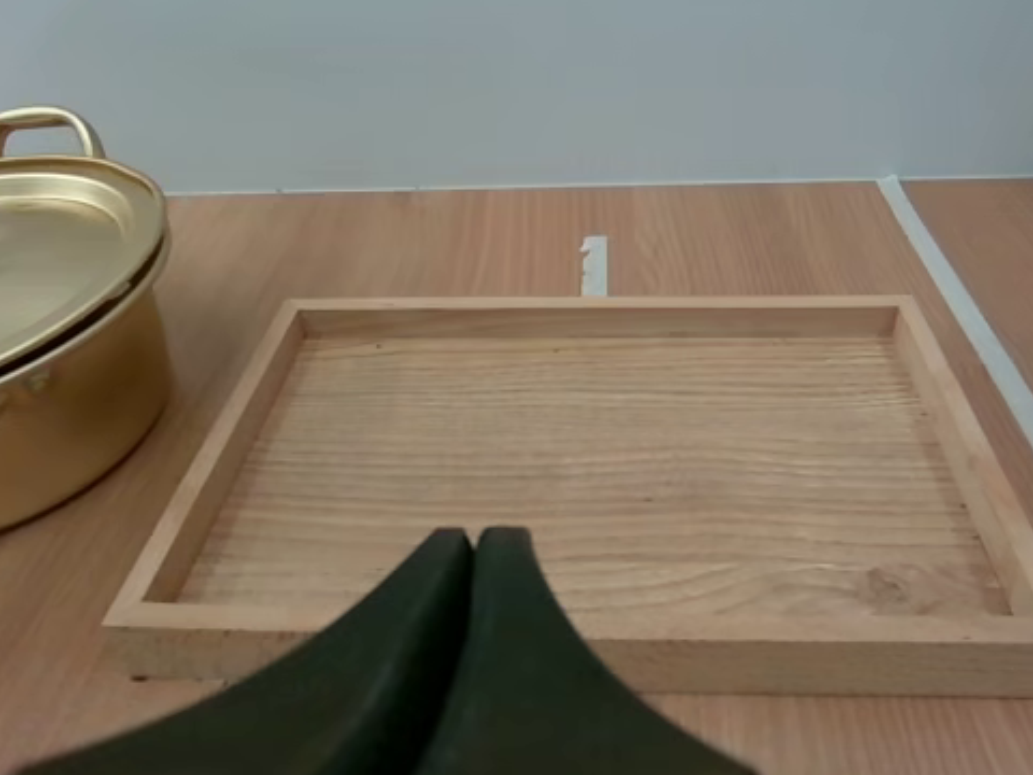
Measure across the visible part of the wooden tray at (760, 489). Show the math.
True span ≈ 26.0 cm
Edge pixels: (179, 486), (1014, 497)
Span in pixels = √((1014 - 179)² + (497 - 486)²) = 835 px
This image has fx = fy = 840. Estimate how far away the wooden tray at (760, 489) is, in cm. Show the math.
Depth = focal length · true span / span in pixels = 840 · 26.0 / 835 = 26.2 cm
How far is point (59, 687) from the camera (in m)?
0.236
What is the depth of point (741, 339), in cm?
33.9
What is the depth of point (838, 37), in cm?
42.1
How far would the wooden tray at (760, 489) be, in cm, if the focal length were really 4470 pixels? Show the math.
Depth = focal length · true span / span in pixels = 4470 · 26.0 / 835 = 139.2 cm
